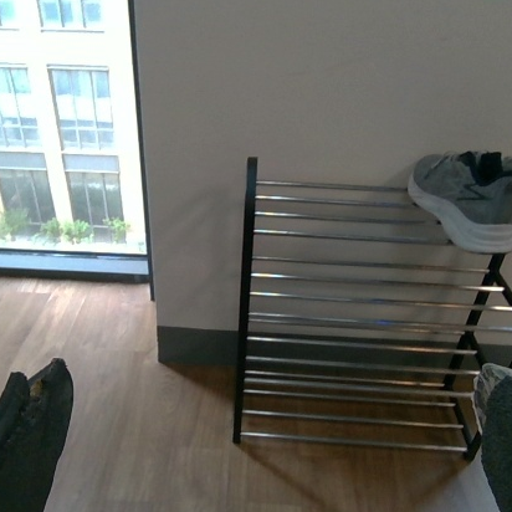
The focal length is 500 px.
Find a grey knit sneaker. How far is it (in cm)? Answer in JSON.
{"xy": [466, 188], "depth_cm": 67.1}
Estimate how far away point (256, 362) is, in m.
1.135
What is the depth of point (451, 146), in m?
0.833
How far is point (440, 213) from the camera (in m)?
0.722
